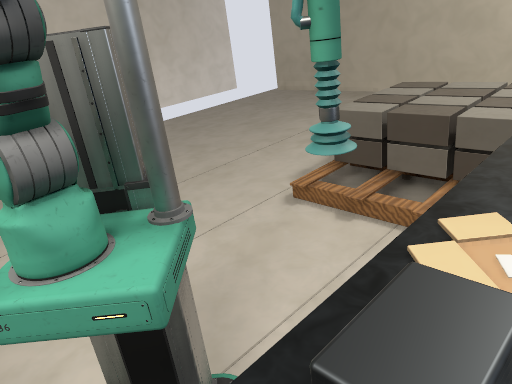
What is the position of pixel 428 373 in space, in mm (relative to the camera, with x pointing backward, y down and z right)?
(-354, 163, 155)

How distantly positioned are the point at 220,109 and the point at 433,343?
6.720 metres

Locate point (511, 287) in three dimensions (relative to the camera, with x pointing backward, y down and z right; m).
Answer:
(-0.554, 0.134, 0.358)

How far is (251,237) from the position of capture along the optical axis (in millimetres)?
2537

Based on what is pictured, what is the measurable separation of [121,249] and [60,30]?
6.880 metres

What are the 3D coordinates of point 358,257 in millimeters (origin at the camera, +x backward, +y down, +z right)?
(-2171, 360, 563)

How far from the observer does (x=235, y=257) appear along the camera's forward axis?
2339 millimetres

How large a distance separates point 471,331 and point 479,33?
598.8 centimetres

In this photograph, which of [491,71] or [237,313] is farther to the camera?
[491,71]

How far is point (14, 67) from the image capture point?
52.5 centimetres

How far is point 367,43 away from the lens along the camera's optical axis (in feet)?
20.901

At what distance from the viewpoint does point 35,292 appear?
0.592 m

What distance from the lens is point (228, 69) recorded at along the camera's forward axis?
8.830m

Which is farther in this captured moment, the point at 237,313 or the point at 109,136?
the point at 237,313

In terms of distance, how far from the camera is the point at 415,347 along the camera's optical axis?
383 mm

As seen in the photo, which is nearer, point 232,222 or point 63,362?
point 63,362

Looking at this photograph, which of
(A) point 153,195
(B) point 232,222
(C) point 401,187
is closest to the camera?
(A) point 153,195

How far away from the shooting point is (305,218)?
2.685 m

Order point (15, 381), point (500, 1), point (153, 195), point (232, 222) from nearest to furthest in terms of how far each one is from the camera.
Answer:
point (153, 195), point (15, 381), point (232, 222), point (500, 1)

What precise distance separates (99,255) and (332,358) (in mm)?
450

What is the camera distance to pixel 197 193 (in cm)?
336.2

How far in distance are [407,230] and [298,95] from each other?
669.7cm

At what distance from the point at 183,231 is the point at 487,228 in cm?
54.8
